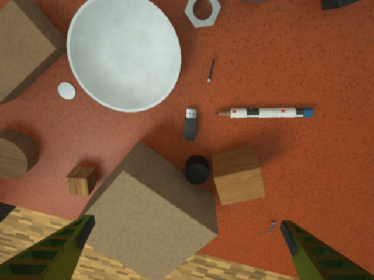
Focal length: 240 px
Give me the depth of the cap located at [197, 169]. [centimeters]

32

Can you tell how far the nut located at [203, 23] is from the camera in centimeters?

25

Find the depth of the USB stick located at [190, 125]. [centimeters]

31

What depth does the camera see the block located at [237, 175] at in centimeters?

28

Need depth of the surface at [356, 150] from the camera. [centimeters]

32

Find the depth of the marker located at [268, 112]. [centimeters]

29

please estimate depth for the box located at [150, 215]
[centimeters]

28

